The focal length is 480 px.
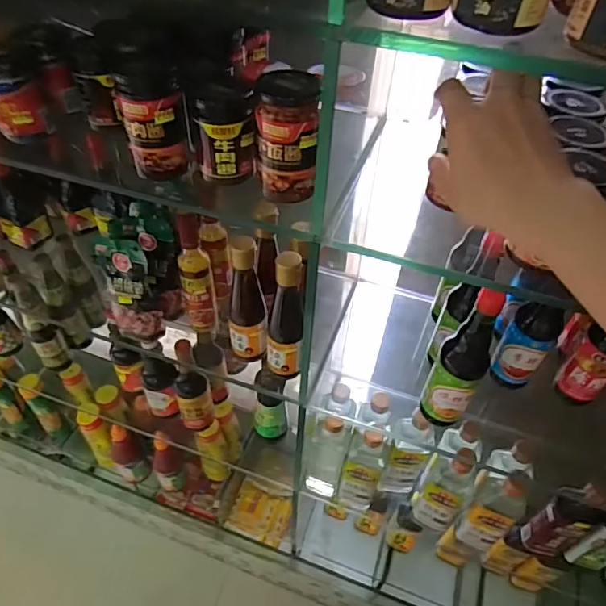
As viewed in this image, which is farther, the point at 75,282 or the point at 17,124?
the point at 75,282

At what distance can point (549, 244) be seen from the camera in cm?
29.4

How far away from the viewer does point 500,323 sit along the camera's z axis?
758mm

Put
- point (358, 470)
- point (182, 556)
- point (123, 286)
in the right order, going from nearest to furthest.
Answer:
point (123, 286), point (358, 470), point (182, 556)

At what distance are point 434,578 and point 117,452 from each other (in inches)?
35.68

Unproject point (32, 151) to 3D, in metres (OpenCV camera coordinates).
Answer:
(-0.455, -0.256, 0.805)

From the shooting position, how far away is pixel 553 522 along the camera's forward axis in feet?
2.65

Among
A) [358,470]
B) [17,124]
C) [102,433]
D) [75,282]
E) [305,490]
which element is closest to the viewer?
[17,124]

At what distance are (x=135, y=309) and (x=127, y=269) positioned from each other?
0.230 ft

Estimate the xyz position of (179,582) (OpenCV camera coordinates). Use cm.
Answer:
(-39.6, 89.4, 156.6)

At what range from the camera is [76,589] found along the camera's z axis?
1.50 m

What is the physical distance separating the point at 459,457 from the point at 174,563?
124.2 centimetres

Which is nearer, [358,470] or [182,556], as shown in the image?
[358,470]

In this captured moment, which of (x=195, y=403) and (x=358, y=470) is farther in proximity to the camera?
(x=195, y=403)

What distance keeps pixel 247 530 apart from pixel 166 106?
48.28 inches

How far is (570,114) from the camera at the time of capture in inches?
18.62

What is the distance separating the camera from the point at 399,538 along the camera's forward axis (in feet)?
3.71

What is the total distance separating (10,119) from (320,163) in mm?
387

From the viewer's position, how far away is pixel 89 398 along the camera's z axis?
128.2 centimetres

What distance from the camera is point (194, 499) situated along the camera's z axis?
144.2 centimetres

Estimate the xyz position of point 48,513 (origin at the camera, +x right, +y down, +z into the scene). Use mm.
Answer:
(-839, 692, 1600)

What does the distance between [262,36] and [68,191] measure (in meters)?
0.52

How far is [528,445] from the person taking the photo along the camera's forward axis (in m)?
0.87
